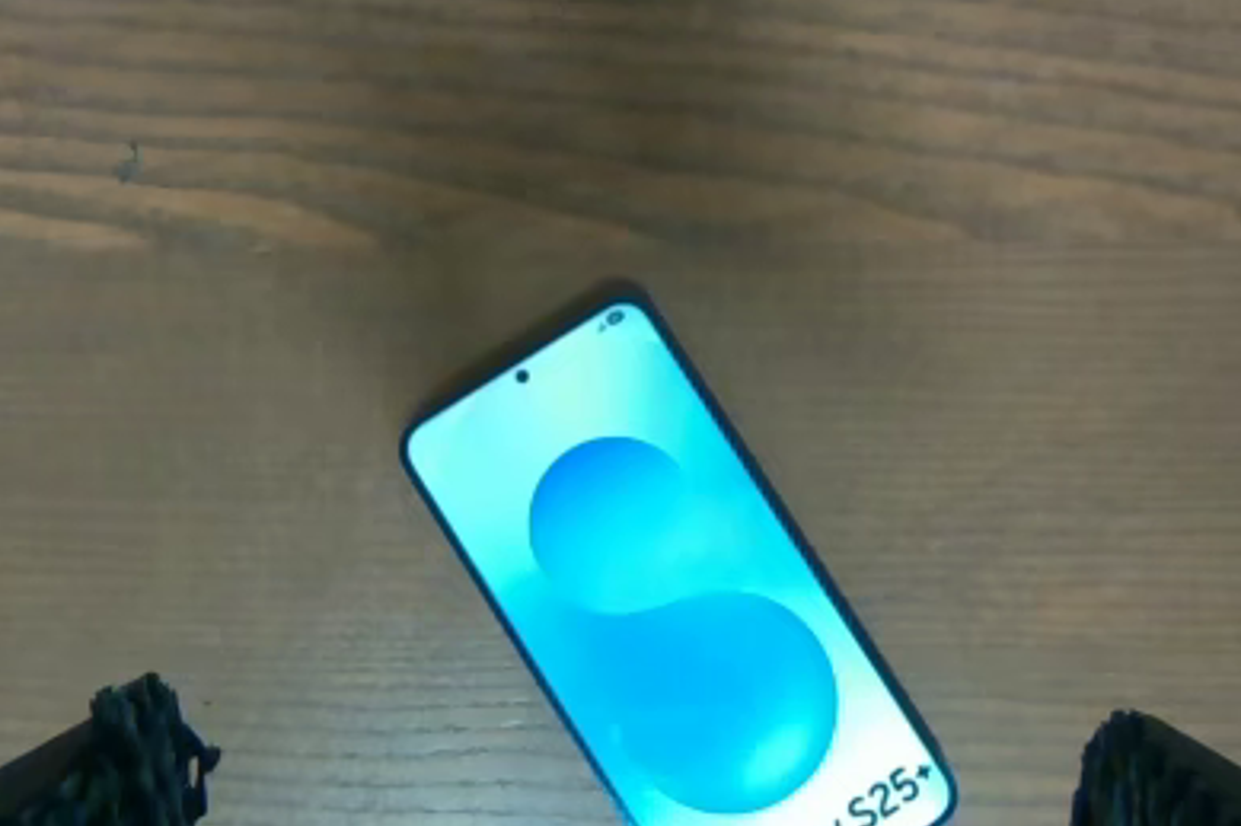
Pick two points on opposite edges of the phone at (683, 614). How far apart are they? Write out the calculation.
Physical size ~ 7.5 cm
Edge pixels: (551, 700), (803, 537)
Size in pixels = sqrt((803 - 551)**2 + (700 - 537)**2) = 300 px
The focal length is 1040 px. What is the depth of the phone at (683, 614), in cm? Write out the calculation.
Distance = focal length * physical size / size in pixels = 1040 * 7.5 / 300 = 26.0 cm
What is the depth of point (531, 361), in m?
0.27
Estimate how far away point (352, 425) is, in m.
0.27
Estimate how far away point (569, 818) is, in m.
0.26
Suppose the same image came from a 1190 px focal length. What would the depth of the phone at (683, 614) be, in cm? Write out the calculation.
Distance = focal length * physical size / size in pixels = 1190 * 7.5 / 300 = 29.8 cm
